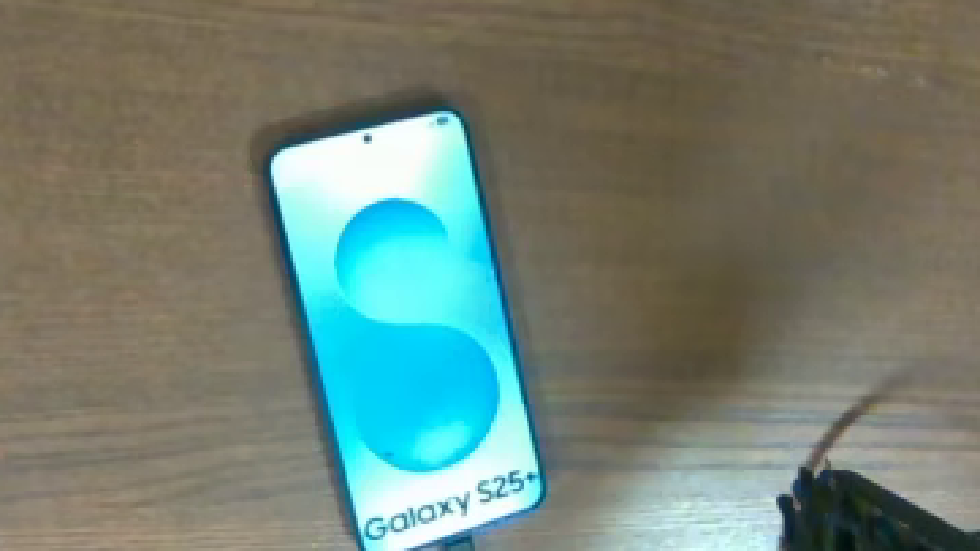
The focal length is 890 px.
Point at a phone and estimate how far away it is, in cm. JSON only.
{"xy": [378, 196], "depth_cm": 31.6}
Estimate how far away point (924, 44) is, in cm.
38.9
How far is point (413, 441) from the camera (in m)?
0.324
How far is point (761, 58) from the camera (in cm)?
36.7
